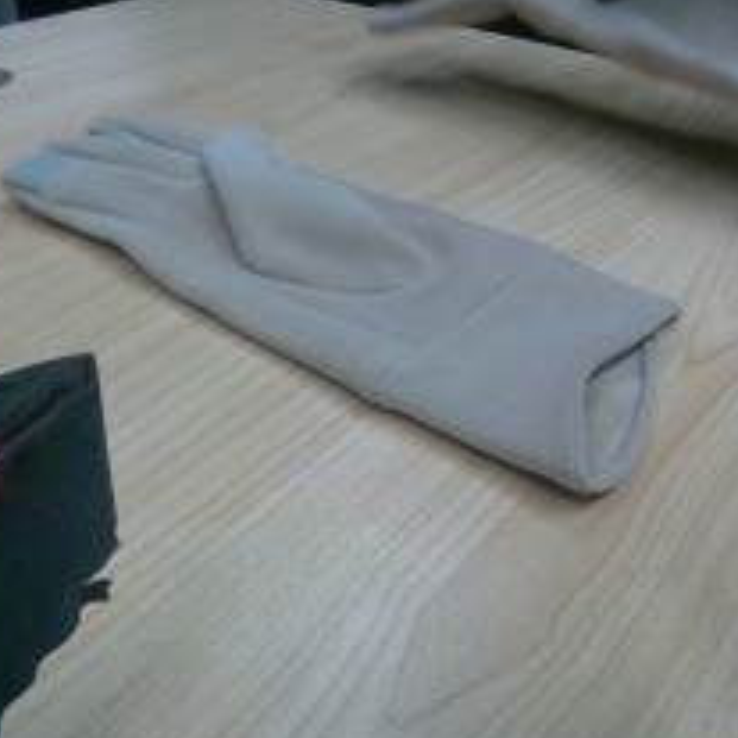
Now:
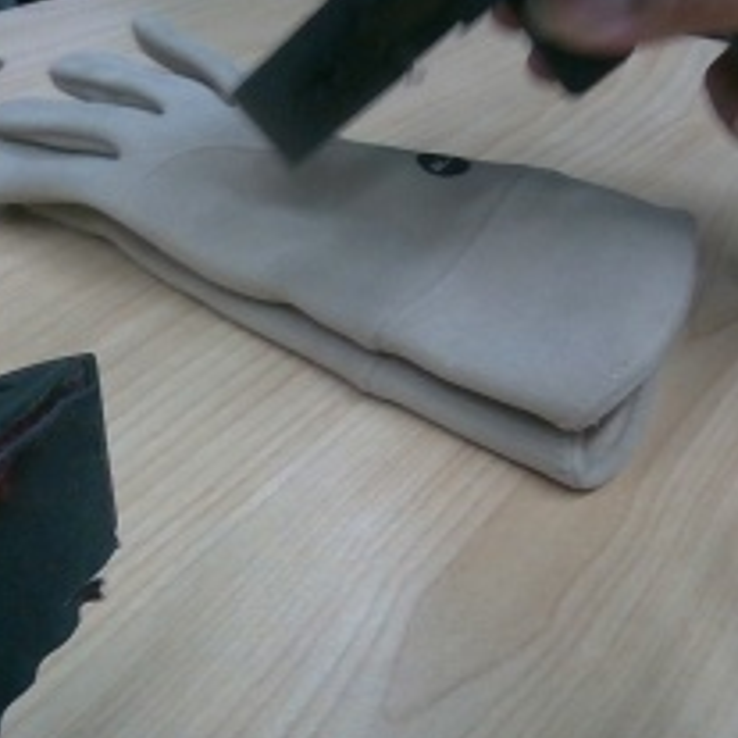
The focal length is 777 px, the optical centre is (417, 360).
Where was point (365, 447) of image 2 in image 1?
[370, 460]
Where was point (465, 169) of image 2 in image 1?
moved
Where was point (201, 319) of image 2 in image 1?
[208, 330]
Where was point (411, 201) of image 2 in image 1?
moved
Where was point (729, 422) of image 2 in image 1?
[724, 446]
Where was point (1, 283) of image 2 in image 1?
[10, 289]
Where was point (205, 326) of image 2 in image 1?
[212, 337]
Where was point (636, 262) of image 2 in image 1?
moved
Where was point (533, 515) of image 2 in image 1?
[534, 530]
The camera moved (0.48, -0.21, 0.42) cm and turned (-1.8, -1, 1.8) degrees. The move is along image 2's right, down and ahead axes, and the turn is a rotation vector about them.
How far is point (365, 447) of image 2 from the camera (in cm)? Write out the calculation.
Match in image 1: (370, 460)
Lens distortion: small
Corrected for the turn = (370, 460) rotated by (1.8, 1, -1.8) degrees = (387, 436)
Shift in x = 387 - 365 = 22 px
Pixels from centre = 387 - 417 = -30 px
Depth = (focal length · move right - pixels from centre · move ahead) / shift = (777 · 0.48 - (-30) · 0.42) / 22 = (372.96 - (-12.6)) / 22 = 385.56 / 22 = 17.5 cm
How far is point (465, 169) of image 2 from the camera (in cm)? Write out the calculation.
Match in image 1: it moved, so can't triangulate
Estimated depth ≈ 21.0 cm
